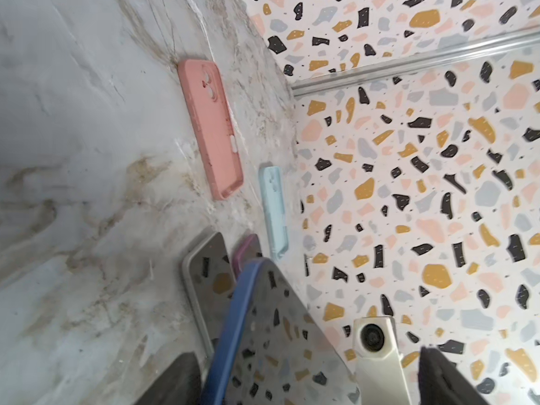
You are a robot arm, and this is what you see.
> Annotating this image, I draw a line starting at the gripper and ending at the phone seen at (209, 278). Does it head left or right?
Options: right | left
left
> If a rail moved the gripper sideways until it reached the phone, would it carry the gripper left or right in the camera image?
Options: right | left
left
